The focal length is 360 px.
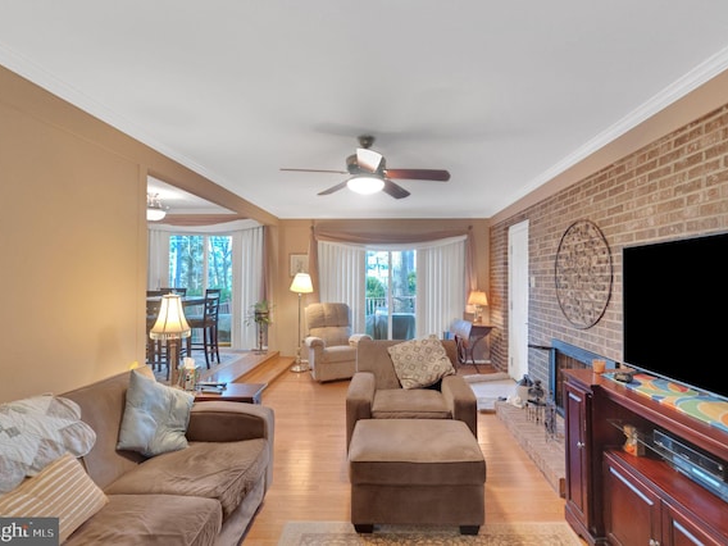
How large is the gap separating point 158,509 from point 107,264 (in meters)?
1.64

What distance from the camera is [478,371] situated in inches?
211

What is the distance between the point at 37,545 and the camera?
4.21 ft

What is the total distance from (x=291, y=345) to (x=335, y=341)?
107 centimetres

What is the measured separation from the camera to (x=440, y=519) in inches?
75.5

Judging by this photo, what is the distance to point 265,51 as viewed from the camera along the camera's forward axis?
1.75m

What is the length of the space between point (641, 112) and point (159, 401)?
338 cm

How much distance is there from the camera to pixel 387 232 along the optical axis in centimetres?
610

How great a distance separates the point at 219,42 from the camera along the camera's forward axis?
1695 mm

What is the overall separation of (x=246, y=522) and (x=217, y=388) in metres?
1.06

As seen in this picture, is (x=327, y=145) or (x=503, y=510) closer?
(x=503, y=510)

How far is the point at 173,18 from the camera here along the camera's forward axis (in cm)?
154

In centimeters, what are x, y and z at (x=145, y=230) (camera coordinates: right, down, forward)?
(-167, -33, 285)

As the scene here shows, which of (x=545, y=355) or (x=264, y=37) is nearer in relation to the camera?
(x=264, y=37)

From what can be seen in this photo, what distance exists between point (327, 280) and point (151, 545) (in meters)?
5.01

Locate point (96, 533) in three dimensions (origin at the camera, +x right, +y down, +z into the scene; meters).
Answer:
(-0.99, 0.97, 1.39)

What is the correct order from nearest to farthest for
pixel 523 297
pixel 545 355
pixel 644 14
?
pixel 644 14, pixel 545 355, pixel 523 297

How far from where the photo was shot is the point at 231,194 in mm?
4351

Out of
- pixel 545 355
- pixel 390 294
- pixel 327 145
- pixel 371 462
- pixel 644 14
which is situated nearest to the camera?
pixel 644 14

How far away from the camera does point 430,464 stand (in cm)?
191

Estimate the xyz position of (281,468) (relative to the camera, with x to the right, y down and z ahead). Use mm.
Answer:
(-603, 1443, 2689)

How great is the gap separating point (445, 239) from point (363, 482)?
4.67 meters

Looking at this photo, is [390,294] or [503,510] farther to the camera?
[390,294]
